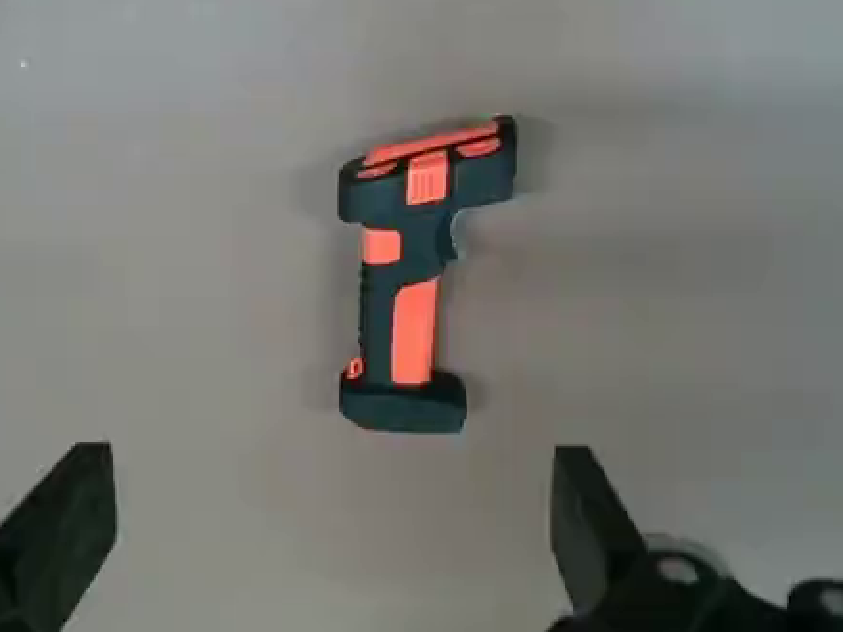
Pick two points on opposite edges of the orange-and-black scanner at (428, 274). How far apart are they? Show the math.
Real size ≈ 17.6 cm
Opposite edges: (428, 138), (428, 431)
Apparent size = 431 - 138 = 293 px
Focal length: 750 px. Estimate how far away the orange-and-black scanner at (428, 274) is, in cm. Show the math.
Distance from the camera = focal length * real size / apparent size = 750 * 17.6 / 293 = 45.1 cm
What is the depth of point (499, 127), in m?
0.422
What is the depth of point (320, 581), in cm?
51.1
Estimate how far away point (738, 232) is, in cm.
45.4
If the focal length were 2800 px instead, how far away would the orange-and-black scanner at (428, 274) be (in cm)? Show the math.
Distance from the camera = focal length * real size / apparent size = 2800 * 17.6 / 293 = 168.2 cm
